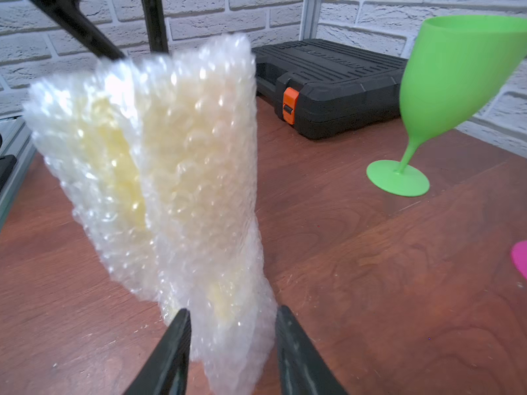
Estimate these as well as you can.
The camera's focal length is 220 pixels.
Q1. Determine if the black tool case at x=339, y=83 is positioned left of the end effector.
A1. no

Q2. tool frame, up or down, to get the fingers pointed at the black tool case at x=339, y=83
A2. up

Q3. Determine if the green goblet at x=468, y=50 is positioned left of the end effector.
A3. no

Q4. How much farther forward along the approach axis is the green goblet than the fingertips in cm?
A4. about 13.8 centimeters

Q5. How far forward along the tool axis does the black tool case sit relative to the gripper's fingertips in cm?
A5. about 32.3 centimeters

